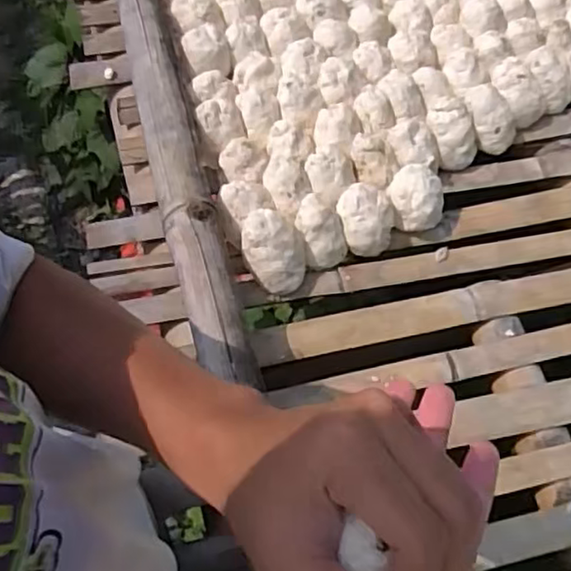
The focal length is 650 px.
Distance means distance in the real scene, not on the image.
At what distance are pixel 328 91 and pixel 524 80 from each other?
0.886 ft

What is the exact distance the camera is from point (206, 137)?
789 mm

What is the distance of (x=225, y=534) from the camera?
62.6 cm

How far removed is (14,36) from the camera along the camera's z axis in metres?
1.897

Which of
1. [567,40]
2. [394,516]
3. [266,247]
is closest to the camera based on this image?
[394,516]

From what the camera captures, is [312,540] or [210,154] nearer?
[312,540]

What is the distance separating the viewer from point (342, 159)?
78.9cm

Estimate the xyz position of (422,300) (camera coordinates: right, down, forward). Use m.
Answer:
(0.159, 0.017, 0.758)

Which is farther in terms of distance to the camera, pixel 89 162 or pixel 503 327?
pixel 89 162

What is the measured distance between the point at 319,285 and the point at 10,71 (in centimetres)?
157.0

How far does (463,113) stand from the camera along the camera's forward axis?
83.5 cm

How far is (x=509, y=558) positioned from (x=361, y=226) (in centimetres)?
37.1

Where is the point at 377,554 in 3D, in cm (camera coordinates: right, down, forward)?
(3.5, 10.3, 25.4)

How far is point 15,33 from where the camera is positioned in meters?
1.897

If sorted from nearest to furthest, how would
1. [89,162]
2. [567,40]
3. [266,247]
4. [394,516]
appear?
[394,516] → [266,247] → [567,40] → [89,162]

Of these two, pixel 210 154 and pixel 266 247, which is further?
pixel 210 154

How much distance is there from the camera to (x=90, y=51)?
0.936 meters

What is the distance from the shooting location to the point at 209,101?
790 millimetres

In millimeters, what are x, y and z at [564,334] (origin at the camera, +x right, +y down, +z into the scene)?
(323, 56, 756)

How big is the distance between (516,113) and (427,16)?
19.7 centimetres

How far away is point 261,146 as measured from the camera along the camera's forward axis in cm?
79.4

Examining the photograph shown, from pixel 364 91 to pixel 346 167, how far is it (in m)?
0.122

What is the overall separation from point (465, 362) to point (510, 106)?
0.371 m
